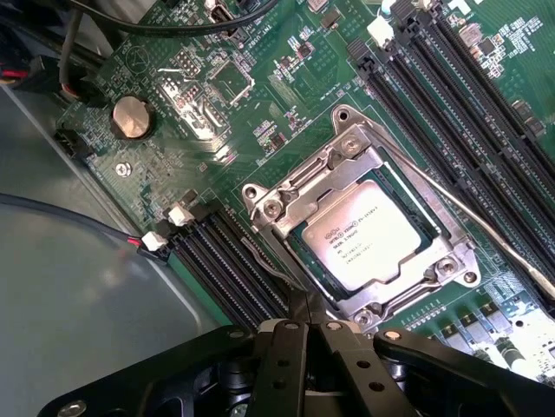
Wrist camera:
Query: need distance point [103, 208] to point [452, 117]
(A) 4.5in (B) 6.7in
Result: B
Query: Where along the depth axis is point [482, 53], counting from the camera?
(A) 5.3in (B) 9.0in (C) 15.3in (D) 3.2in
Result: A
Query: Which one is more in the foreground, point [103, 208] or point [521, 47]?
(A) point [103, 208] (B) point [521, 47]
Result: B
Query: Report the depth value at point [316, 228].
(A) 12.8in (B) 1.4in (C) 6.1in (D) 3.0in
Result: C
Query: is the camera less than 10in away from point [468, 139]
(A) Yes (B) No
Result: A
Query: How distant is point [468, 139] from point [482, 53]?
(A) 0.2in (B) 0.4in (C) 0.7in (D) 1.3in
Result: D
